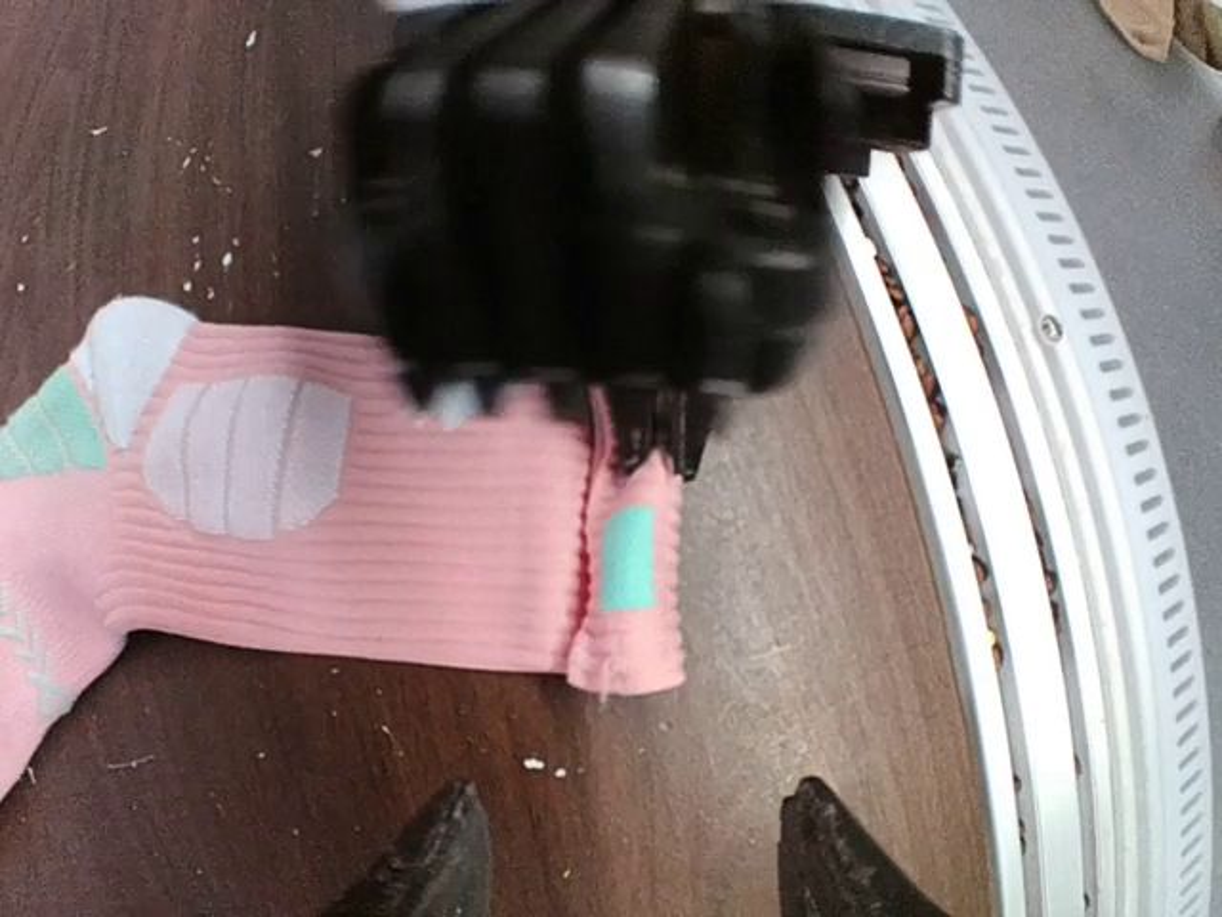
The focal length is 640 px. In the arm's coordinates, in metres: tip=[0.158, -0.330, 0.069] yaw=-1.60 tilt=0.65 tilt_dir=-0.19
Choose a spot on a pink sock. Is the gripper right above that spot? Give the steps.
Pink sock: at (214, 482)
Spot straight below the gripper: (604, 738)
Offset right in the image ≈ -0.105 m
Offset up in the image ≈ 0.061 m
Image right, in the arm's axes = (cos(yaw), sin(yaw)) = (cos(-1.60), sin(-1.60)) = (-0.029, -1.000)
Image up, in the arm's axes = (-sin(yaw), cos(yaw)) = (1.000, -0.029)
Move = offset right × image right + offset up × image up = -0.105 × (-0.029, -1.000) + 0.061 × (1.000, -0.029) = (0.064, 0.103) m
Target = tip + move = (0.158, -0.330) + (0.064, 0.103) = (0.222, -0.227) m
Distance to move = √(0.064² + 0.103²) = 0.121 m
Lined up (within 0.02 m)? 0.121 ≥ 0.02, so no
